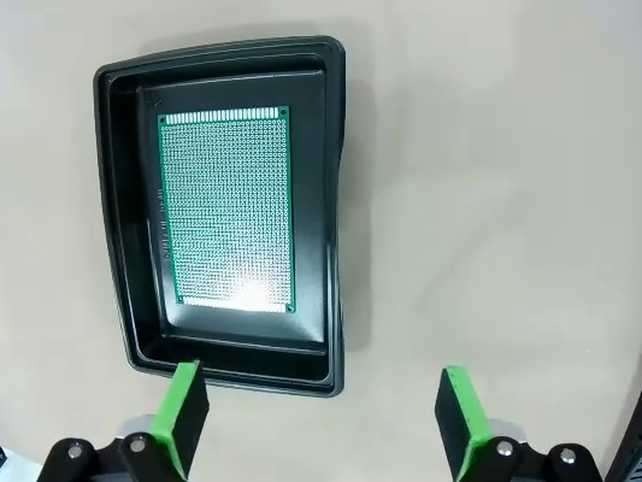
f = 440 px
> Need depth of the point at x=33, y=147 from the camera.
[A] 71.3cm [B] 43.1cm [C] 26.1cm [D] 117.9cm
[C] 26.1cm
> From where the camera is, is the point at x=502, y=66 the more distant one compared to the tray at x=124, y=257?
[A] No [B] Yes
[A] No
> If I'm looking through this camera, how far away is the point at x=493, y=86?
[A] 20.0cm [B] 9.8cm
[A] 20.0cm
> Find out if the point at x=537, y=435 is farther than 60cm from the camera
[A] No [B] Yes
[A] No
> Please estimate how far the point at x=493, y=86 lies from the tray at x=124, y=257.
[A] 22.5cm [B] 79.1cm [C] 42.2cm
[A] 22.5cm
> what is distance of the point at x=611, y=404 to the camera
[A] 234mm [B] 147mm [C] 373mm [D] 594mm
[A] 234mm
